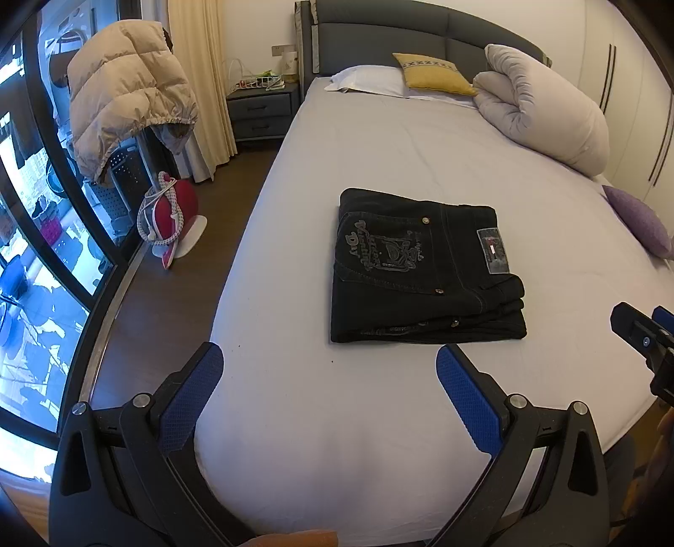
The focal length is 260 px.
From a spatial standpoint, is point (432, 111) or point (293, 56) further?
point (293, 56)

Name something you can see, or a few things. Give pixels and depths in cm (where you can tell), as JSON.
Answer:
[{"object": "nightstand", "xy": [261, 110], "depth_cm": 139.4}, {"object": "white bed sheet", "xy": [379, 420], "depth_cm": 21.5}, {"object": "black pants", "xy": [421, 269]}, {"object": "beige jacket", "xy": [122, 92]}]

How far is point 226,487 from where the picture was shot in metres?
0.168

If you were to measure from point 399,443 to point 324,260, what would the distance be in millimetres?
241

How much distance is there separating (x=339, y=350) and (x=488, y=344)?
6.85 inches

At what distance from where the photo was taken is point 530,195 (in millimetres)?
486

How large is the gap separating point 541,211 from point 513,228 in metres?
0.162

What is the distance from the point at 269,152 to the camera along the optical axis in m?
1.762

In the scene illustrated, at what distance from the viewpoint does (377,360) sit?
256 millimetres

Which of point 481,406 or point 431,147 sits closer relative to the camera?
point 481,406

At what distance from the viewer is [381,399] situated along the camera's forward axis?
0.229m

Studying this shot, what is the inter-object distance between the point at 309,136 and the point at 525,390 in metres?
0.720

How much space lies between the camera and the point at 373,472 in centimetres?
18.2

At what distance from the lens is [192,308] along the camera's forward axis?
1006 millimetres

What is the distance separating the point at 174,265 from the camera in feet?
3.776

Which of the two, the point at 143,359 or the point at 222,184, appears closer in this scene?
the point at 143,359

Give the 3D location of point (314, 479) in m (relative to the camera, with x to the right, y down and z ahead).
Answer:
(-0.016, 0.182, 0.180)

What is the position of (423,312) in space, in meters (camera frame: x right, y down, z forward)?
(0.100, 0.041, 0.268)
